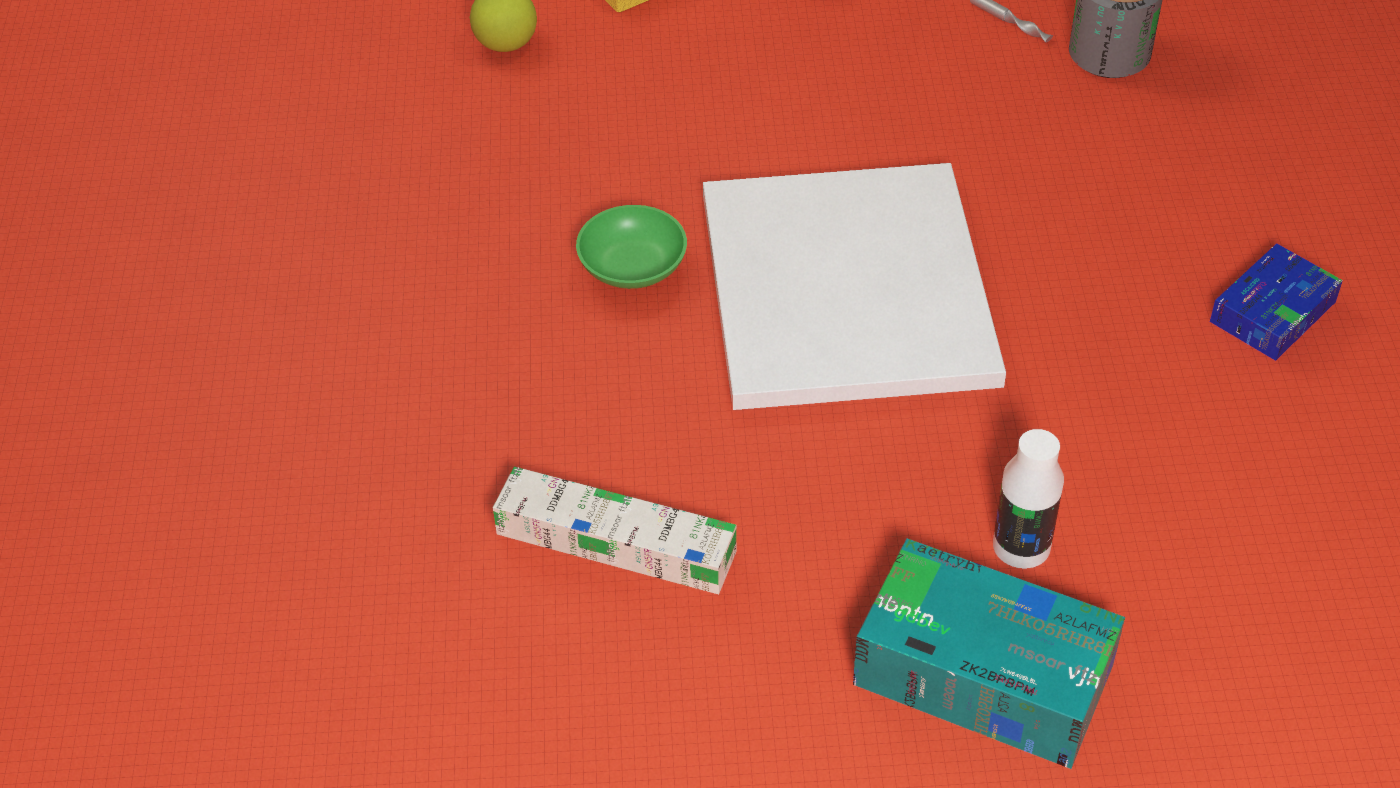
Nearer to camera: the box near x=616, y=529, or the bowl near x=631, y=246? the box
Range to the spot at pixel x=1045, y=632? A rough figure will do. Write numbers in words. one hundred forty-three centimetres
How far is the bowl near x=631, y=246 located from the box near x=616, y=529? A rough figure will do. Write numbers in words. thirty-four centimetres
